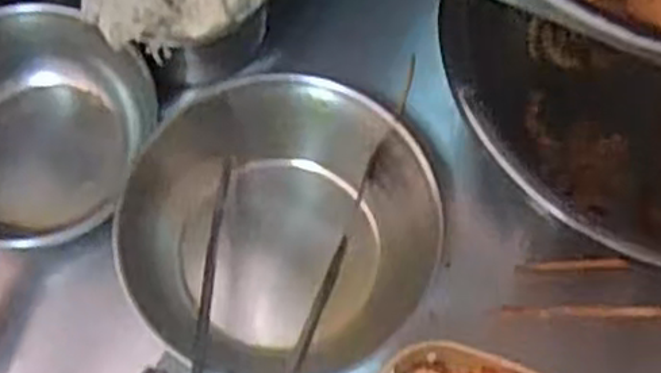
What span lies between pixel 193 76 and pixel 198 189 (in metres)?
0.098

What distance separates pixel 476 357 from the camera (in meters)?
0.508

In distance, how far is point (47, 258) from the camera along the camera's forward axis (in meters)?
0.618

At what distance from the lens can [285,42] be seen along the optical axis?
0.674 m

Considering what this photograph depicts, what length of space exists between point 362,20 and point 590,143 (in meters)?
0.182

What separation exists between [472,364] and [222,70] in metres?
0.268

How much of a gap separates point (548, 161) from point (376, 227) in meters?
0.128

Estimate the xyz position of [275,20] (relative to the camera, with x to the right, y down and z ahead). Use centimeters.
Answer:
(-4.2, -12.2, 67.3)

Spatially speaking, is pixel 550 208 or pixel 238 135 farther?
pixel 238 135

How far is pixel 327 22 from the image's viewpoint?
0.673m

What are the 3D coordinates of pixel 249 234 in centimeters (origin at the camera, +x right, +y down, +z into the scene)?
(-5.3, 3.1, 59.2)

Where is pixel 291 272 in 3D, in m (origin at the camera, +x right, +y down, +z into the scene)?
(-0.026, 0.056, 0.598)

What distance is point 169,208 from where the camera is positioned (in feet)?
1.820

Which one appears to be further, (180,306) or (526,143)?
(526,143)

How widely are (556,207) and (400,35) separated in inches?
8.12

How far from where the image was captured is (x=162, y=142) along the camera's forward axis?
1.769 feet

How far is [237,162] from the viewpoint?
1.892 ft

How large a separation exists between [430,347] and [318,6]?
0.282m

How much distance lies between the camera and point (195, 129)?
55.6cm

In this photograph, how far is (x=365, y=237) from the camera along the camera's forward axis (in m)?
0.584
